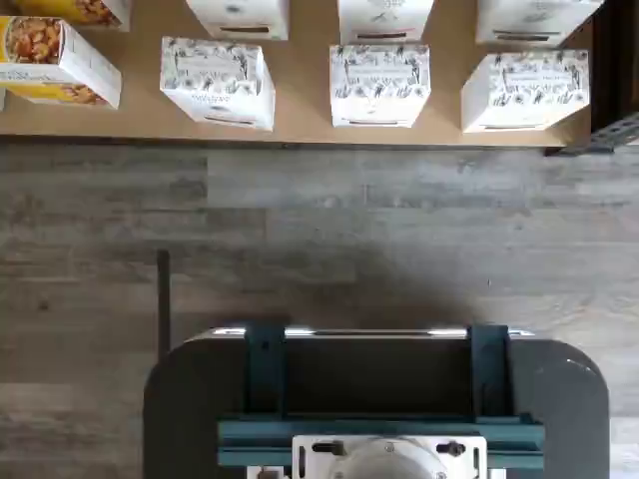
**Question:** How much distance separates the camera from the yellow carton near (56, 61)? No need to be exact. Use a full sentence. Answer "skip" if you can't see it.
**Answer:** In this image, the depth of the yellow carton near (56, 61) is roughly 29 inches.

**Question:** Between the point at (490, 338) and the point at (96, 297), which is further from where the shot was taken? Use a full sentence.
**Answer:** In terms of distance to the camera, between the point at (96, 297) and the point at (490, 338) the larger belongs to the point at (96, 297).

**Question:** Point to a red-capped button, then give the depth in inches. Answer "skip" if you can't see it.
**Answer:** skip

